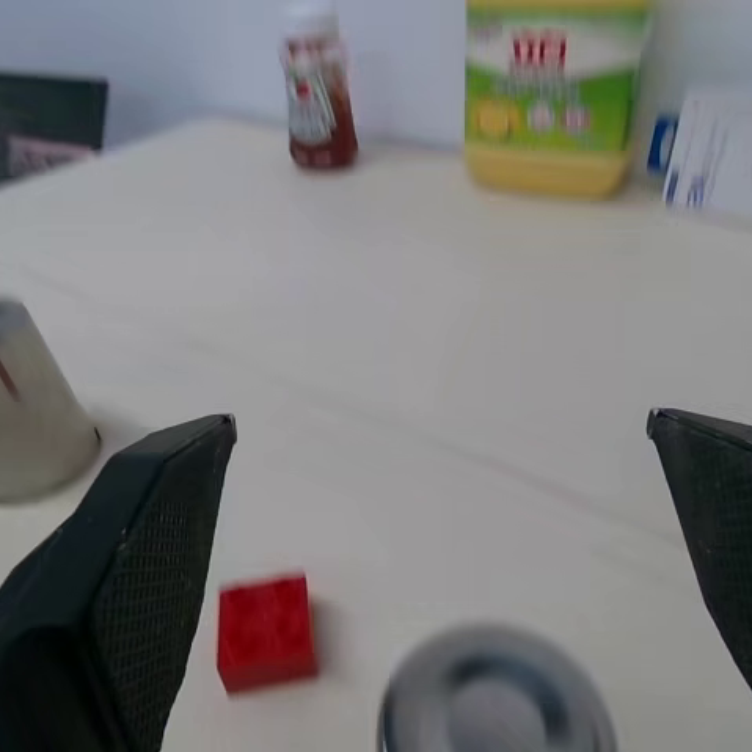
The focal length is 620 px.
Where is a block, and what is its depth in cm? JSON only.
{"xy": [266, 619], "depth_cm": 20.5}
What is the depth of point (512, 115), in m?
0.513
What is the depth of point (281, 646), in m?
0.198
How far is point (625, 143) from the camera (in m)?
0.493
